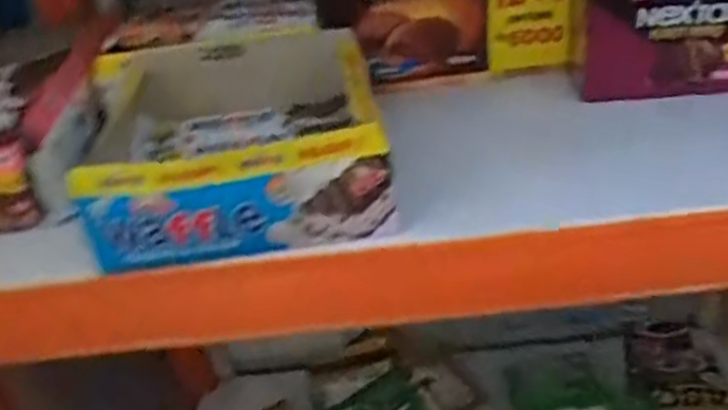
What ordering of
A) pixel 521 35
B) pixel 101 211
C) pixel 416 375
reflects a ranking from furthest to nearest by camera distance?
pixel 416 375 → pixel 521 35 → pixel 101 211

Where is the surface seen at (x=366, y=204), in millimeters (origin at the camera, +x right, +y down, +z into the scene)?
(1, 0, 367)

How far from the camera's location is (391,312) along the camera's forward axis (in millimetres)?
368

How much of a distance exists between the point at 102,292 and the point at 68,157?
9.2 centimetres

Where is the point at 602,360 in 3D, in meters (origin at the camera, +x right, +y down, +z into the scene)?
(0.258, 0.168, 0.772)

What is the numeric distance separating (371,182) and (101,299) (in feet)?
0.508

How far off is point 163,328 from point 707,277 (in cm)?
29.0

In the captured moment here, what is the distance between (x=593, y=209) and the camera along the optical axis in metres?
0.659

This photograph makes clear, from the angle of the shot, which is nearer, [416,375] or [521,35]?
[521,35]

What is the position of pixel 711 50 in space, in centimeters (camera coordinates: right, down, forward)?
(23.1, -10.3, 47.5)

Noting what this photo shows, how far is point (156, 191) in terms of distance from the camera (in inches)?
13.73

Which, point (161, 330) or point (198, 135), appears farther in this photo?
point (198, 135)

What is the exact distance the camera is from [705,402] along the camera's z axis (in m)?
0.711

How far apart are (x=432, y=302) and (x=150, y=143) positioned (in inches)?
8.82

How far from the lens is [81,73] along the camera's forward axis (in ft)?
1.553

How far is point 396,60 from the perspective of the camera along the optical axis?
1.790 ft

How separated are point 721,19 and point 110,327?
0.424 m

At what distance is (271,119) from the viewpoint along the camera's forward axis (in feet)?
1.580

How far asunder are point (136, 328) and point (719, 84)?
0.405 meters

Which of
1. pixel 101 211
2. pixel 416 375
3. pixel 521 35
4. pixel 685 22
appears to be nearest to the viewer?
pixel 101 211

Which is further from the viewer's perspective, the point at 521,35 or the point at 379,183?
the point at 521,35

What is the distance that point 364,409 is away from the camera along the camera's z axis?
2.353 feet

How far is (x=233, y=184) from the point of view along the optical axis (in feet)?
1.135
